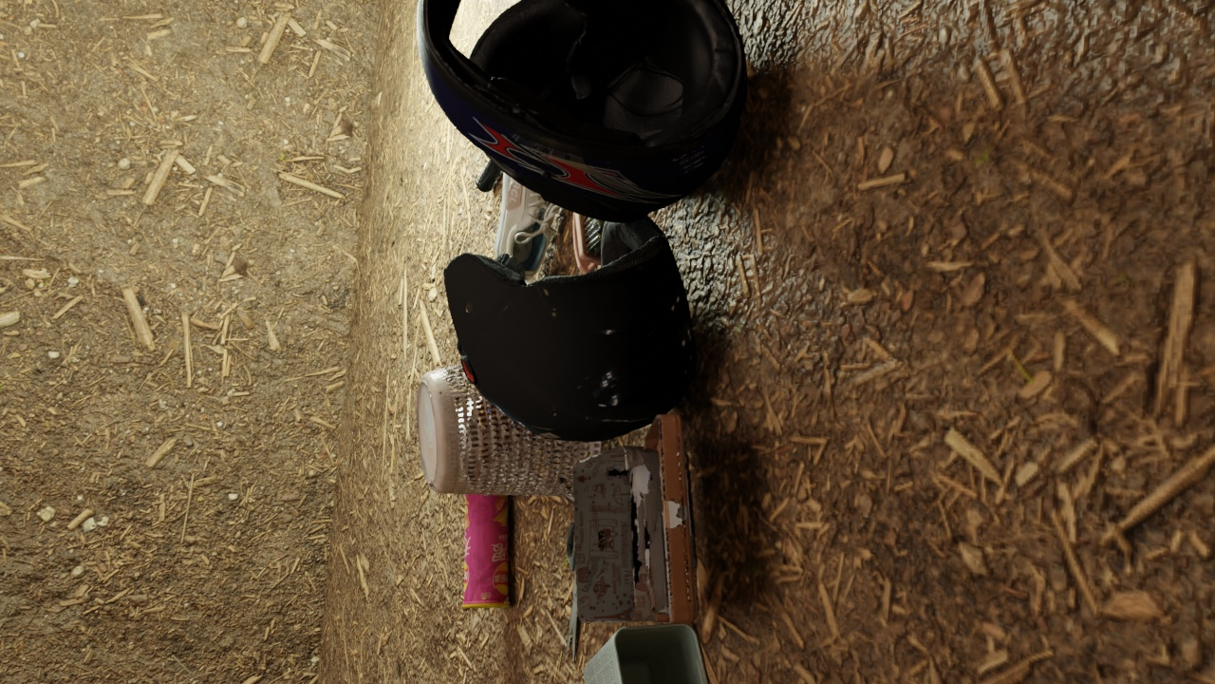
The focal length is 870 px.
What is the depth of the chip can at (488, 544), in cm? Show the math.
Opposite edges: (485, 495), (485, 607)
Physical span parallel to the image plane: about 17.3 cm
Span in the image = 607 - 495 = 112 px
Distance from the camera = focal length * physical span / span in the image = 870 * 17.3 / 112 = 134.4 cm
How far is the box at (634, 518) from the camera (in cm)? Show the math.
Opposite edges: (661, 415), (661, 622)
Physical span parallel to the image plane: about 20.2 cm
Span in the image = 622 - 415 = 207 px
Distance from the camera = focal length * physical span / span in the image = 870 * 20.2 / 207 = 84.9 cm
